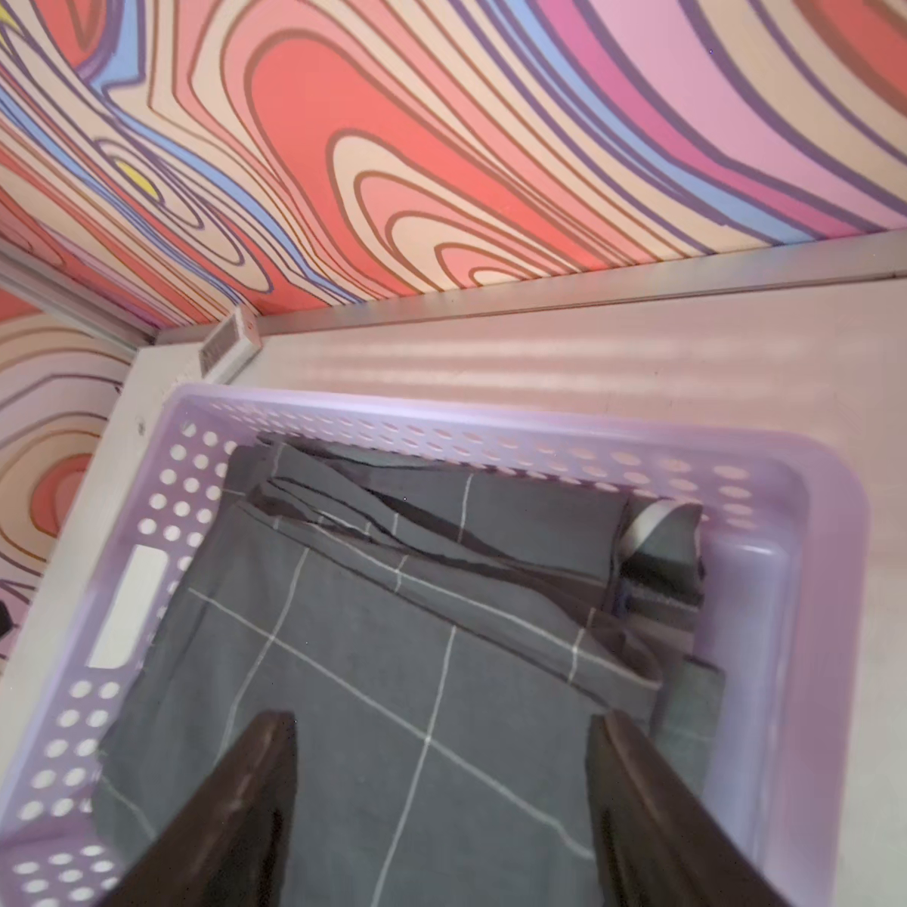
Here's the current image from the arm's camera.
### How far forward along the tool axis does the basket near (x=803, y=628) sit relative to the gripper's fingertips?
0.9 inches

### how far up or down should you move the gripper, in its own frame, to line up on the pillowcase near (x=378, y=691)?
down: 3.4 inches

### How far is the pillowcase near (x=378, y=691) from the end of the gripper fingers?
4.9 inches

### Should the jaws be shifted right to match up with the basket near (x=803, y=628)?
yes

